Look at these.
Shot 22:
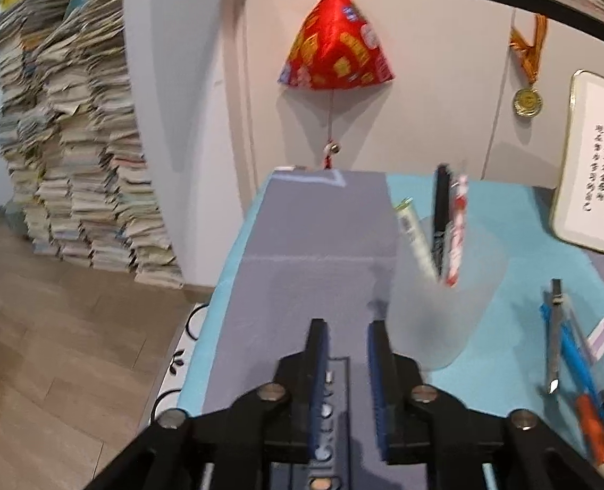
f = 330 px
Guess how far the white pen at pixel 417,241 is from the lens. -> That's 197 mm.
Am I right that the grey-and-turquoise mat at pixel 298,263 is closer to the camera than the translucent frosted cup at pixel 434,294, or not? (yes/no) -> no
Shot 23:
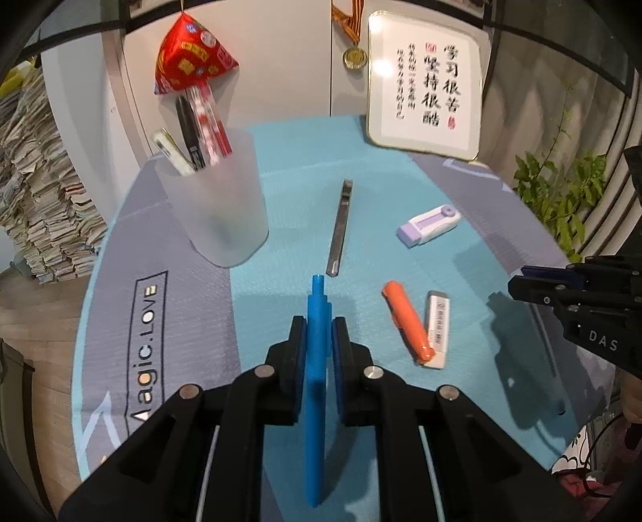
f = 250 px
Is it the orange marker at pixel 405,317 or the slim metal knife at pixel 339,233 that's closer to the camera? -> The orange marker is closest.
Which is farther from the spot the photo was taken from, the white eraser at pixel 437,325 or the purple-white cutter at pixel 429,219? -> The purple-white cutter, it's more distant.
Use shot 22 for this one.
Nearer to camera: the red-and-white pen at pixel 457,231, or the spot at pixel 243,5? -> Pretty sure it's the red-and-white pen at pixel 457,231.
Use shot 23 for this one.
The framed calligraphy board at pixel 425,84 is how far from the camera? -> Looks like 279 mm.
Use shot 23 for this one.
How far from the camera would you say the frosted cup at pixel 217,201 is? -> About 149 mm.
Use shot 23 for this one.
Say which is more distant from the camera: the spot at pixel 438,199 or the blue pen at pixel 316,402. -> I think the spot at pixel 438,199.
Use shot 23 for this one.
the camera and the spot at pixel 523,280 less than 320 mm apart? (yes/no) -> yes
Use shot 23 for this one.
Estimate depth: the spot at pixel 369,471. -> About 106 mm from the camera.
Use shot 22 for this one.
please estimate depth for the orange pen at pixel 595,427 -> Somewhere near 135 mm.
